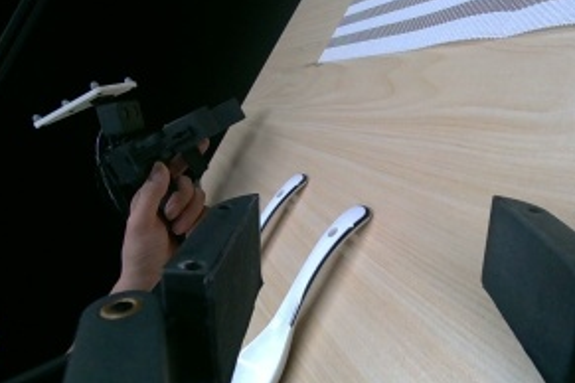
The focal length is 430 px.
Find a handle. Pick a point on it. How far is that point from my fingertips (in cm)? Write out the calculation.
Where the fingertips would meet: pixel (365, 218), depth: about 11.2 cm
Handle: pixel (356, 216), depth: about 21.6 cm
Ahead = object depth - fingertip depth = 21.6 - 11.2 = 10.4 cm
Right of the fingertips: about 0.4 cm
Down from the fingertips: about 0.5 cm
Distance = sqrt(ahead^2 + right^2 + down^2) = sqrt(10.4^2 + 0.4^2 + 0.5^2) = 10.4 cm
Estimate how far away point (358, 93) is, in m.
0.29
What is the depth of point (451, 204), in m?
0.18
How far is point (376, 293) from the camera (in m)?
0.19
